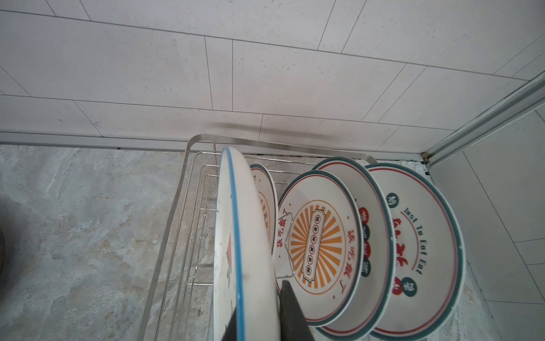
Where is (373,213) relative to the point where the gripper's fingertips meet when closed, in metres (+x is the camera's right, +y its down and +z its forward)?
(0.107, -0.023, 0.088)

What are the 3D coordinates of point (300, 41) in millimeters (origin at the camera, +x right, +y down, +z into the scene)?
(53, -186, 267)

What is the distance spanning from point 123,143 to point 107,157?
38mm

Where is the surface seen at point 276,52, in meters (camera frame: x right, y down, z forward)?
(0.021, -0.180, 0.280)

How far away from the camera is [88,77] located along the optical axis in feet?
0.98

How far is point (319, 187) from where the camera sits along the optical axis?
10.28 inches

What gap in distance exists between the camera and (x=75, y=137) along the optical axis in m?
0.38

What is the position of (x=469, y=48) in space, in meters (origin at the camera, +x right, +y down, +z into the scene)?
(0.307, -0.188, 0.285)

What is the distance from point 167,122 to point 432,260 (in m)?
0.46

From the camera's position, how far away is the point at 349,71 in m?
0.31

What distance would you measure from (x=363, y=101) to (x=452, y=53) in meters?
0.13

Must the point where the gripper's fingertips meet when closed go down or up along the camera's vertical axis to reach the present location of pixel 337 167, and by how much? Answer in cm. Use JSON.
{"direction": "up", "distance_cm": 6.9}

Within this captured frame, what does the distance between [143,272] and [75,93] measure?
0.30 m

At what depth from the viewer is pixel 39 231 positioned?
30.5 cm

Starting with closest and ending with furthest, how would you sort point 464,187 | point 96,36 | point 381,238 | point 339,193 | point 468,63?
1. point 381,238
2. point 339,193
3. point 96,36
4. point 468,63
5. point 464,187

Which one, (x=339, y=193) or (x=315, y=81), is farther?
(x=315, y=81)

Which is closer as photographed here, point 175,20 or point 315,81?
point 175,20

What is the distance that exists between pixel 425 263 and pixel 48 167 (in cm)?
59.1

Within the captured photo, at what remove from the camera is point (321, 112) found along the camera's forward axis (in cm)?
38.3

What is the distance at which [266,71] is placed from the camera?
0.30 meters

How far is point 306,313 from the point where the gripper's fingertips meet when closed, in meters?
0.17

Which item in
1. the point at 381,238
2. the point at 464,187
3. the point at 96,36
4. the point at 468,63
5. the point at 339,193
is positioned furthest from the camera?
the point at 464,187

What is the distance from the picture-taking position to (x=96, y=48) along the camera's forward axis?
264 millimetres

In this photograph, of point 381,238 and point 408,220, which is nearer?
point 381,238

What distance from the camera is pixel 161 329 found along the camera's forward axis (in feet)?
0.90

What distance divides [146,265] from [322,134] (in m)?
0.41

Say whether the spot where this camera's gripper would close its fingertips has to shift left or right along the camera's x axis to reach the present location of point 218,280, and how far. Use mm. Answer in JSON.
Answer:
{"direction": "left", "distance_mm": 43}
